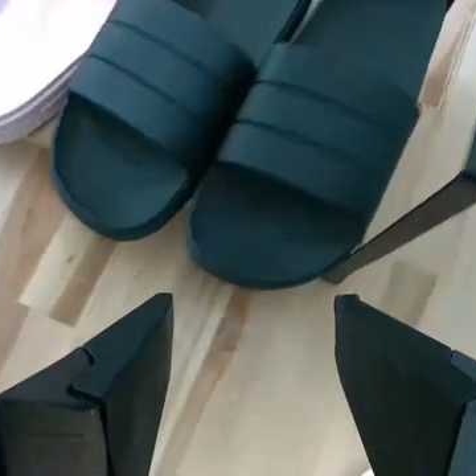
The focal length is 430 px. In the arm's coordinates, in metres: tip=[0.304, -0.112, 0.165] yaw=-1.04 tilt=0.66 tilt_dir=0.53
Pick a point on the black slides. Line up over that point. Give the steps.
Black slides: at (232, 146)
Spot straight below the gripper: (239, 355)
Error right in the picture ≈ -0.005 m
Error up in the picture ≈ 0.099 m
Picture right, in the arm's axes = (cos(yaw), sin(yaw)) = (cos(-1.04), sin(-1.04)) = (0.506, -0.862)
Picture up, in the arm's axes = (-sin(yaw), cos(yaw)) = (0.862, 0.506)
Move = error right * picture right + error up * picture up = -0.005 * (0.506, -0.862) + 0.099 * (0.862, 0.506) = (0.083, 0.054) m
New position = tip + move = (0.304, -0.112) + (0.083, 0.054) = (0.387, -0.058) m
Length of the move = sqrt(0.083^2 + 0.054^2) = 0.099 m
Lined up already (within 0.02 m)? 0.099 >= 0.02, so no
